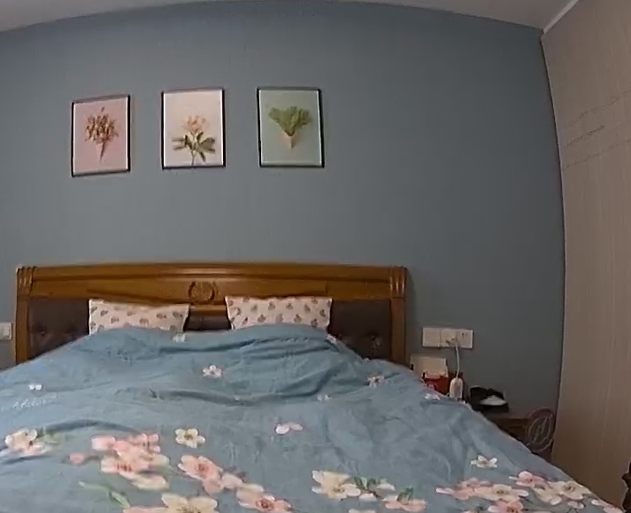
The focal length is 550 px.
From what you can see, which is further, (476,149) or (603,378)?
(476,149)

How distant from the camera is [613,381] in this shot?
6.750 ft

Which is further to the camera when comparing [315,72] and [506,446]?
[315,72]

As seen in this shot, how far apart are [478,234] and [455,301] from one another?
0.344 m

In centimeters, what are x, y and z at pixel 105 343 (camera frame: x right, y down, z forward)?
(-80.9, 32.6, 197.6)

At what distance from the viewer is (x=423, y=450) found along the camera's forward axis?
1.087m

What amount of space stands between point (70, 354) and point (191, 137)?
3.870ft

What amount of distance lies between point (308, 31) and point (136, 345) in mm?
1743

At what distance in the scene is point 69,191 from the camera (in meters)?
2.430

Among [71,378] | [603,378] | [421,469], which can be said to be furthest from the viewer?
[603,378]

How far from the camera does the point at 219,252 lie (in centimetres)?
245.6

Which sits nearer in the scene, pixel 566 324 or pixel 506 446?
pixel 506 446

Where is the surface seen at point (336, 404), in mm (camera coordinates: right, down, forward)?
(62, 384, 1404)

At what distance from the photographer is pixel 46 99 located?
2.469 m

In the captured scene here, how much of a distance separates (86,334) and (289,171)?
119.1 centimetres

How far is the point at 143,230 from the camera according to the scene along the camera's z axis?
243.9cm

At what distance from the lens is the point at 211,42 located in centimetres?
255.0

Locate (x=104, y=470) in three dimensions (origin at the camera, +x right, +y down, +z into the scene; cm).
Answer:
(-29.4, 29.9, 68.3)

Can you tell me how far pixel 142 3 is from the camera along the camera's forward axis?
2.526 meters

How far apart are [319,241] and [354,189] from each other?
0.300 metres

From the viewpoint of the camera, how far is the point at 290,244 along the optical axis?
2.485 meters

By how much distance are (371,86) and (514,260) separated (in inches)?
41.71

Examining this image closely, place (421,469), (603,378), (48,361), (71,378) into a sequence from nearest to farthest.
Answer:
(421,469) < (71,378) < (48,361) < (603,378)
